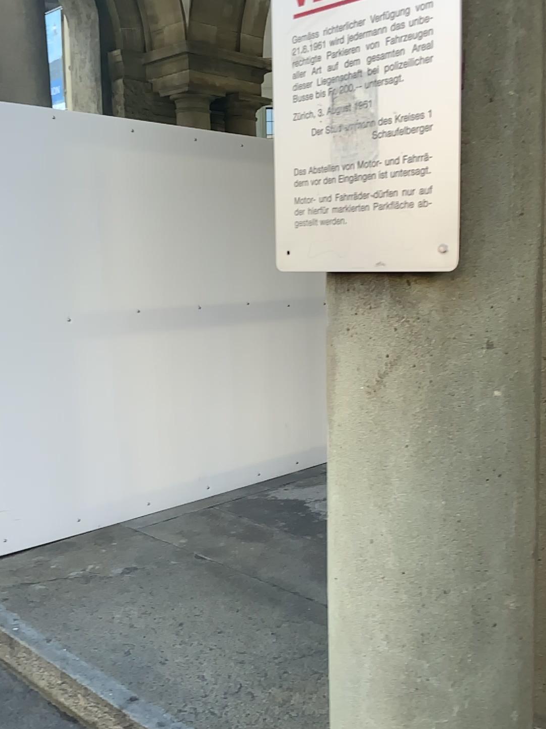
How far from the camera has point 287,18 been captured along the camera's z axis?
1.47 meters

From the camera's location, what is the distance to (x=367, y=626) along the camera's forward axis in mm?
1528

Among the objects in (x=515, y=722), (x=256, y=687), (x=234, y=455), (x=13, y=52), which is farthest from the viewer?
(x=234, y=455)

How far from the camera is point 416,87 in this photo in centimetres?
129

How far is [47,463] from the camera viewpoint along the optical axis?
13.1 ft

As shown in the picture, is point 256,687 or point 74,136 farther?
point 74,136

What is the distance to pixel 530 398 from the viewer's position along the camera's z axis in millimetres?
1497

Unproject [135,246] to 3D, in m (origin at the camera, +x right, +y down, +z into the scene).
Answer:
(-0.73, -0.62, 4.26)

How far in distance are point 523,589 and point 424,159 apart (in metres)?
0.79

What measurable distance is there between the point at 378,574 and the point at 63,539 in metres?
2.89

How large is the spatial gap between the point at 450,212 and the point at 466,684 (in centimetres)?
85

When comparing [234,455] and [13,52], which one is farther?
[234,455]

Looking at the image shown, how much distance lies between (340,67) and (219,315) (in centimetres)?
335

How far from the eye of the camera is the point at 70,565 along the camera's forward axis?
3.67 meters

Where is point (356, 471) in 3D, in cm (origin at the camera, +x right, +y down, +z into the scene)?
(15, 20, 149)

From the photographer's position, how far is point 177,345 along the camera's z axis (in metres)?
4.52

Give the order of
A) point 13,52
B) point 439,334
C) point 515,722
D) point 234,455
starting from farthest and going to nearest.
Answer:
point 234,455 > point 13,52 > point 515,722 > point 439,334

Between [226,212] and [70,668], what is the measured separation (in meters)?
2.72

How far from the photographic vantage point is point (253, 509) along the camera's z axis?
14.8 feet

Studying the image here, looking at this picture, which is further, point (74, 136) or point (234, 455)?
point (234, 455)

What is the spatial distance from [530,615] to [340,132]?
1.28m

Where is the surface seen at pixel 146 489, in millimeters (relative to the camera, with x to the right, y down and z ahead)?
(-687, 683, 4430)

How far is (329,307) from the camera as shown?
148 centimetres
